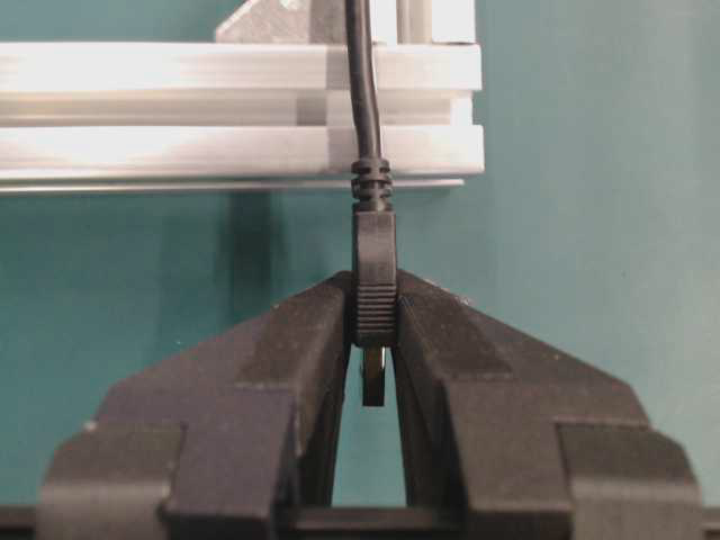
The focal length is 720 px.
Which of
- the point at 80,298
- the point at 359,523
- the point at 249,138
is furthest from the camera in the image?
the point at 80,298

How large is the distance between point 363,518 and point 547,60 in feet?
0.51

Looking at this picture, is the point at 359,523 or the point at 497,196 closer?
the point at 359,523

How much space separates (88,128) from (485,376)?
0.360ft

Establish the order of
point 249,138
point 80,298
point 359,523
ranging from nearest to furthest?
point 359,523
point 249,138
point 80,298

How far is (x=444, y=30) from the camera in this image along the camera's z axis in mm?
160

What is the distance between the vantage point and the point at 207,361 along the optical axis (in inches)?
3.53

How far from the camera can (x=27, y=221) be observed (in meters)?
0.18

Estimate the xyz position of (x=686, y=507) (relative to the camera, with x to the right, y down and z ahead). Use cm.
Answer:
(3.0, 2.2, 6.3)

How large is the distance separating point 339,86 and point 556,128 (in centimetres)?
6.5

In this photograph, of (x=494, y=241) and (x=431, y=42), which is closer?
(x=431, y=42)

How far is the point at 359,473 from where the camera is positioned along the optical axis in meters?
0.18

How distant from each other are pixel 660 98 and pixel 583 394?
5.68 inches

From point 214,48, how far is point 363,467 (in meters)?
0.11

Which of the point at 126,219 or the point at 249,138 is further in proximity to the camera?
the point at 126,219

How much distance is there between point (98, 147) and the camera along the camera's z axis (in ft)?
0.50

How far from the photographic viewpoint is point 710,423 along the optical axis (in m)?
0.19

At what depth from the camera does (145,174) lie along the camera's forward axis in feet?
0.51

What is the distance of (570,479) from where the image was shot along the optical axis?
6.6cm

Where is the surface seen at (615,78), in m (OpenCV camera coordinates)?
(0.073, -0.051, 0.193)

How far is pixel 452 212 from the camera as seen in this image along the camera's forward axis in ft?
0.61

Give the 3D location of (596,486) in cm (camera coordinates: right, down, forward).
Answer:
(2.3, 2.0, 6.5)

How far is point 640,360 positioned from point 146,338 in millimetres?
129
